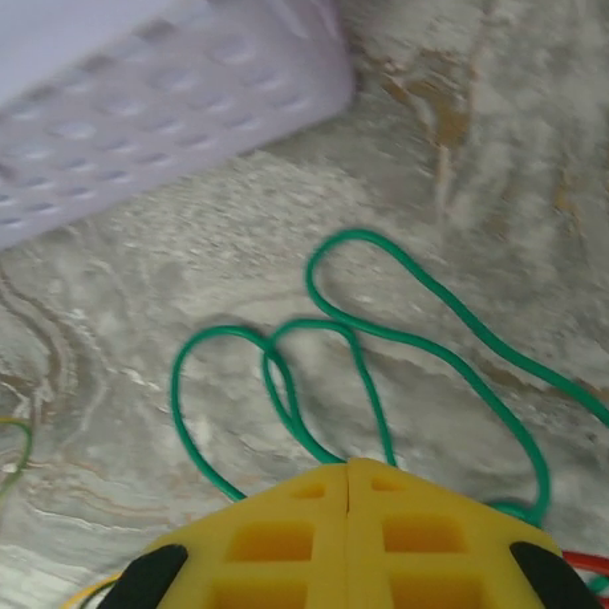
I need to line up with the perforated lilac plastic basket at [76, 90]. How far sideways?
It's 0.053 m left.
Along the line the hand is pointing, how far ahead of the fingertips does the perforated lilac plastic basket at [76, 90] lie?
Around 0.039 m to go.
